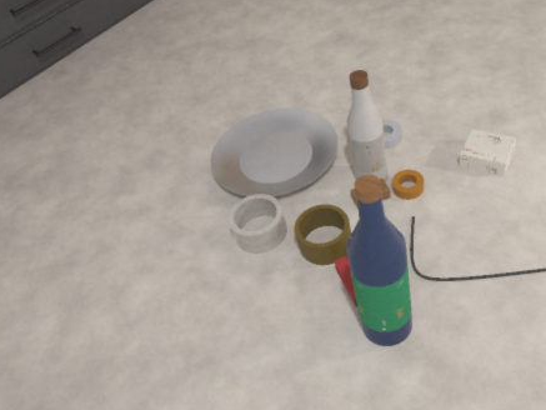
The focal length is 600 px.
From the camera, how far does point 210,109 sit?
1.346 metres

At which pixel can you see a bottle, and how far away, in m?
(365, 130), 0.981 m

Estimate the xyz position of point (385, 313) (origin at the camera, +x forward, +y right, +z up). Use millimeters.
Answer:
(804, 151, -145)

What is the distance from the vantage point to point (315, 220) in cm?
103.0

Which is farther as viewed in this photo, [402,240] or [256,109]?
[256,109]

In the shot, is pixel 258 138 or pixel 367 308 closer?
pixel 367 308

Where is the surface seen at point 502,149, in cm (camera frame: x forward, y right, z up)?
(103.7, 40.8, 9.8)

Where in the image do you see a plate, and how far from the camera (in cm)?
[274,151], 119.8 cm

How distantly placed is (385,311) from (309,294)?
18.1 cm

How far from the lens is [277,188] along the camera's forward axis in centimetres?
111.6

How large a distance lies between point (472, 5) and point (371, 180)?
948mm

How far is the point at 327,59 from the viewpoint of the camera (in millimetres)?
1386

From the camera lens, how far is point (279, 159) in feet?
3.872

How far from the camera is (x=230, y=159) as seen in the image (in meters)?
1.202

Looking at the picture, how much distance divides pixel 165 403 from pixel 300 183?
442mm

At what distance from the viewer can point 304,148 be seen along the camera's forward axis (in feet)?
3.896

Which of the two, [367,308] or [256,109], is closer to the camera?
[367,308]

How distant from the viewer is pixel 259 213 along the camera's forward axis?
3.566 feet

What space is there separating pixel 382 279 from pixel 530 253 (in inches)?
12.44
